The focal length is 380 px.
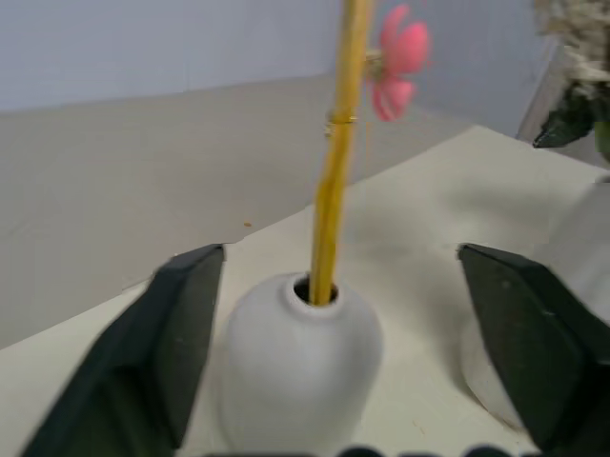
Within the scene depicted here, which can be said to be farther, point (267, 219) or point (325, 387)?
point (267, 219)

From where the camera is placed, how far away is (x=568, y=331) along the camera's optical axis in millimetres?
63

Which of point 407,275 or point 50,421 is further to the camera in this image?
point 407,275

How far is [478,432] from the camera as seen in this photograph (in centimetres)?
21.4

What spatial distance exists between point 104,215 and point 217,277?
28.7 centimetres

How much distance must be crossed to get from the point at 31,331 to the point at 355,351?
20.8 centimetres

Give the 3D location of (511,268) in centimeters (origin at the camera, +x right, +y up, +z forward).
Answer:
(4.3, -0.8, 7.9)

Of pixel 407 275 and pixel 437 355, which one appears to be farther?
pixel 407 275

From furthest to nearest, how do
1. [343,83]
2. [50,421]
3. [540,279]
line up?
[343,83], [540,279], [50,421]

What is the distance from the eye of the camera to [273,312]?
148 millimetres

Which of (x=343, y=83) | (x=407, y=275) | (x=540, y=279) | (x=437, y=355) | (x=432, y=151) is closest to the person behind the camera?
(x=540, y=279)

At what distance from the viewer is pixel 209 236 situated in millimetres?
334

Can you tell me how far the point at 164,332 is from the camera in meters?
0.064

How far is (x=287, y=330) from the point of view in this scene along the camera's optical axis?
0.145m

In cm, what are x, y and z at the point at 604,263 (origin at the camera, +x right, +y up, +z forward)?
(14.1, -1.6, 17.4)

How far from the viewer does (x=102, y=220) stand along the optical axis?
1.082 feet

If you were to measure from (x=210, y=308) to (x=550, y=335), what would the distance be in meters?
0.072

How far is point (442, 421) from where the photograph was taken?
0.216 metres

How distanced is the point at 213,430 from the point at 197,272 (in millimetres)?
150

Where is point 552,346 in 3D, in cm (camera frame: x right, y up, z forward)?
(4.4, -2.1, 6.6)

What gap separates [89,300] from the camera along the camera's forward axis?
0.843 feet

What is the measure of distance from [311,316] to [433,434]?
0.410 feet
